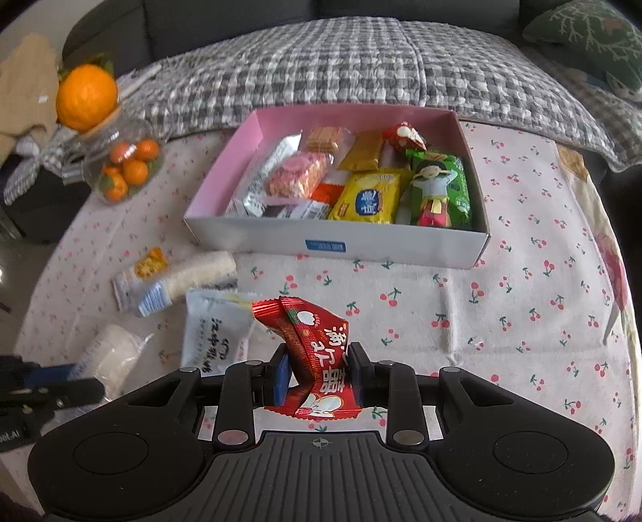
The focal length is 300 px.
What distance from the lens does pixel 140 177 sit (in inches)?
13.97

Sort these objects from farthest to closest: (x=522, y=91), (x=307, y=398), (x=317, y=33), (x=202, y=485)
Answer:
(x=317, y=33)
(x=522, y=91)
(x=307, y=398)
(x=202, y=485)

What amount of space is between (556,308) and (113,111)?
553mm

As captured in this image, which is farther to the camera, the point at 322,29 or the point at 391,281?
the point at 322,29

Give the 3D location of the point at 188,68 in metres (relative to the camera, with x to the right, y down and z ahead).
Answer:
(-0.321, -0.504, 0.539)

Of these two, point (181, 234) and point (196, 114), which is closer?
point (181, 234)

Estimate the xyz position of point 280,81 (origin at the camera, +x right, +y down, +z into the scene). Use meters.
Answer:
(-0.057, -0.271, 0.348)

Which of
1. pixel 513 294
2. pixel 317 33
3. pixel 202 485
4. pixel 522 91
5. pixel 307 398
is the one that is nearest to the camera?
pixel 202 485

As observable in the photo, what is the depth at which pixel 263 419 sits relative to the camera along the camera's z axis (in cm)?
18.3

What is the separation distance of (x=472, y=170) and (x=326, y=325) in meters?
0.197

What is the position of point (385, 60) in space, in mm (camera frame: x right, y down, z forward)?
(88, -298, 326)

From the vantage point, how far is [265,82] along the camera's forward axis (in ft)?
1.157

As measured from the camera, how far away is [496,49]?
0.403 m

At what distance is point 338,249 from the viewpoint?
23.4 centimetres

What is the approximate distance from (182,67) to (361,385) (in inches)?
32.43

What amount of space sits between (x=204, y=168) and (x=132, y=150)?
0.122 m

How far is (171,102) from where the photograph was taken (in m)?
0.384

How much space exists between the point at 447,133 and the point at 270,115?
216 millimetres

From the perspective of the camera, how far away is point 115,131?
12.08 inches

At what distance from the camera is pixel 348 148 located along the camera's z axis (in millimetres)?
312

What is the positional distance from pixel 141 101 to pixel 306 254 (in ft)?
1.651

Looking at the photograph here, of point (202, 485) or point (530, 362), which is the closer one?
point (202, 485)

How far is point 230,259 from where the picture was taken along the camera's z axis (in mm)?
256
